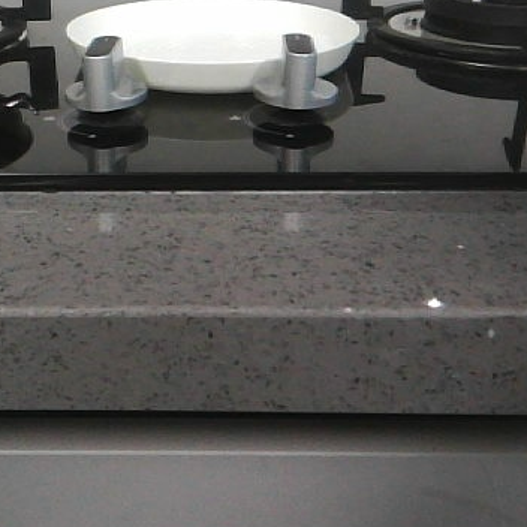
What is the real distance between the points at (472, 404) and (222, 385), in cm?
8.2
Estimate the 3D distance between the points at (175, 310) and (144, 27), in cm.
34.1
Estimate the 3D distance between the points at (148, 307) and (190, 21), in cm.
35.6
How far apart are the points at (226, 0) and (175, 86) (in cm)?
17.9
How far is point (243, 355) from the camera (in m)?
0.237
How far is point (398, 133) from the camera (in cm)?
83.8
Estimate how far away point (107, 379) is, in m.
0.242
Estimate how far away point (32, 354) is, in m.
0.239
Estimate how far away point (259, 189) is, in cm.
30.9
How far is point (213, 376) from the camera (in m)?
0.241
